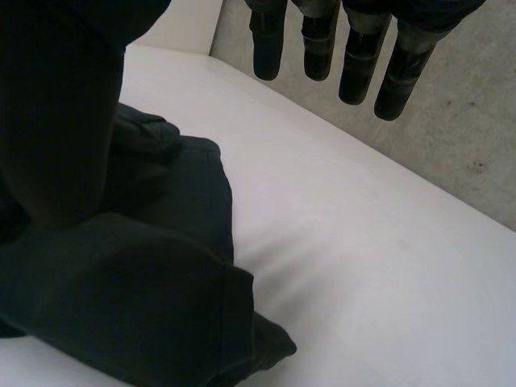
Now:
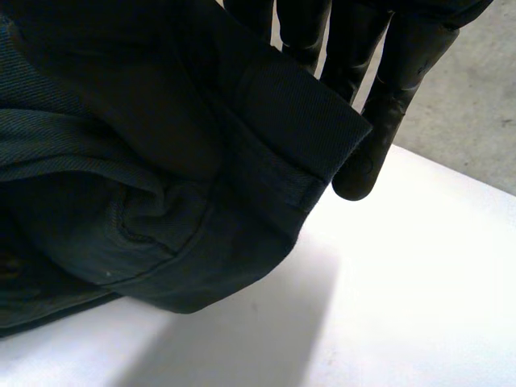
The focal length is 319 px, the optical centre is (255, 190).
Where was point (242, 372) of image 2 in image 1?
[350, 370]
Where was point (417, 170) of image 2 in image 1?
[506, 245]
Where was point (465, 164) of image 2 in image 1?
out of view
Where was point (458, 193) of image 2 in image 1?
out of view
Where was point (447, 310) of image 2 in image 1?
out of view
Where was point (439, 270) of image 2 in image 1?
out of view
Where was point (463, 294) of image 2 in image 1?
out of view
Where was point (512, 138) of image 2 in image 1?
out of view
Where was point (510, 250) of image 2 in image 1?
out of view
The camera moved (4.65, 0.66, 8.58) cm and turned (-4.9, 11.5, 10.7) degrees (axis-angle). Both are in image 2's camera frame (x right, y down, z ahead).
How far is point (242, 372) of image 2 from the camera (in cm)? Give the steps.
Same point in image 1: (350, 370)
Lens distortion: small
With the camera's turn undone = (350, 370) rotated by (4.9, -11.5, -10.7) degrees = (308, 316)
Parallax in x = 308 - 242 = 66 px
Pixels from centre = 308 - 255 = 53 px
Depth = (focal length * move right - pixels from centre * move ahead) / parallax = (319 * 4.65 - 53 * 8.58) / 66 = (1483.35 - 454.74) / 66 = 1028.61 / 66 = 15.6 cm
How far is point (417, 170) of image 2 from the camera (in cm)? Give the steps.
Same point in image 1: (506, 245)
Lens distortion: small
With the camera's turn undone = (506, 245) rotated by (4.9, -11.5, -10.7) degrees = (417, 176)
Parallax in y = 176 - 170 = 6 px, too small to triangulate
Depth by eye ≈ 50.9 cm
